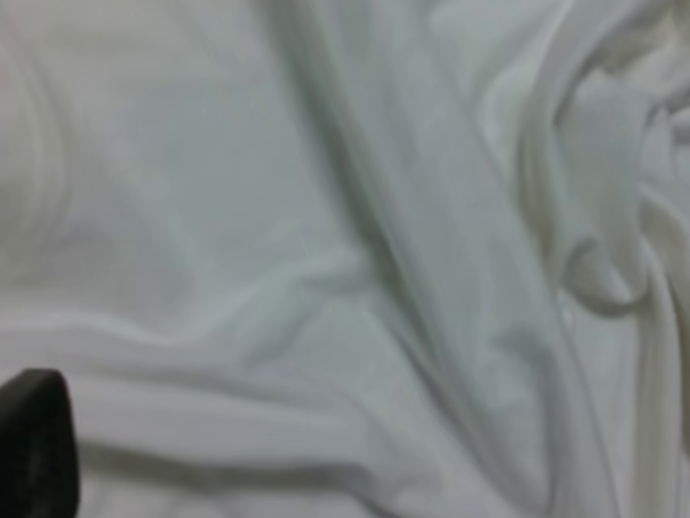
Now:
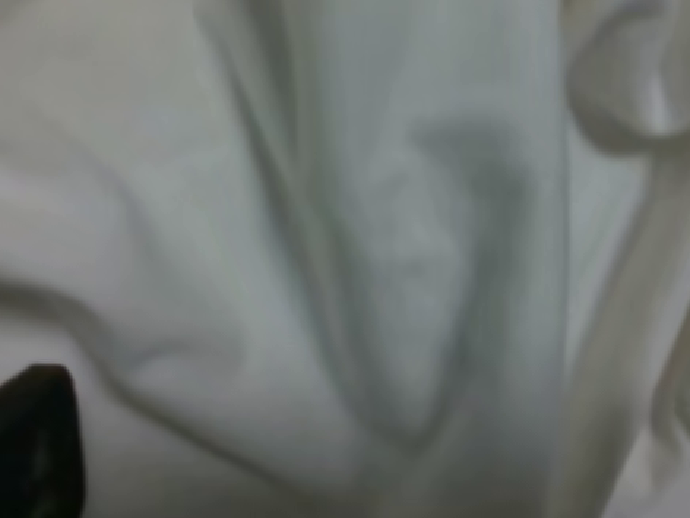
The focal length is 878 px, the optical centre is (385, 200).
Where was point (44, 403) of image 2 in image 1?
on the gripper
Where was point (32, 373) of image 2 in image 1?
on the gripper
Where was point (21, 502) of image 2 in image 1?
on the gripper
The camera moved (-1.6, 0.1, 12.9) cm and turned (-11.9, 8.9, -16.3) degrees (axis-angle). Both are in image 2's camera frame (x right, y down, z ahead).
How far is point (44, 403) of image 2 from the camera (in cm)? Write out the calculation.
In image 1: it moves with the camera, so can't triangulate
Estimated depth ≈ 10.7 cm
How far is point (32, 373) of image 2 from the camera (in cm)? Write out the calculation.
In image 1: it moves with the camera, so can't triangulate
Estimated depth ≈ 11.2 cm
